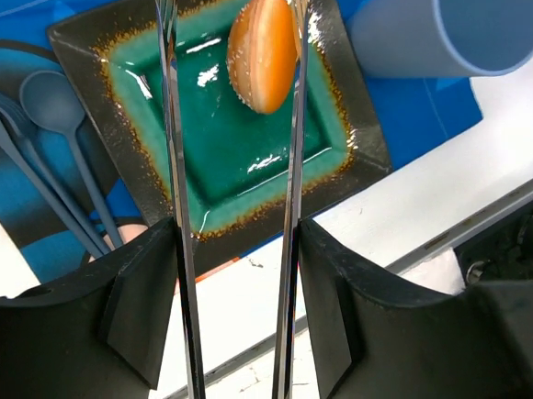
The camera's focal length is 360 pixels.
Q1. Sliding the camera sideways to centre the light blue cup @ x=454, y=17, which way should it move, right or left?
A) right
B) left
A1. A

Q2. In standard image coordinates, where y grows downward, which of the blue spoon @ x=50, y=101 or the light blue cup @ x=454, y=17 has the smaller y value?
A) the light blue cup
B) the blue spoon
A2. A

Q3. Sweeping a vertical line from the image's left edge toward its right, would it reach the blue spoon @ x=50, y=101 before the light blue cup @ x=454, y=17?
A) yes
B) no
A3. A

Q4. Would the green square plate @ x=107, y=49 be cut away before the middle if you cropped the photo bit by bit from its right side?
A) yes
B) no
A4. B

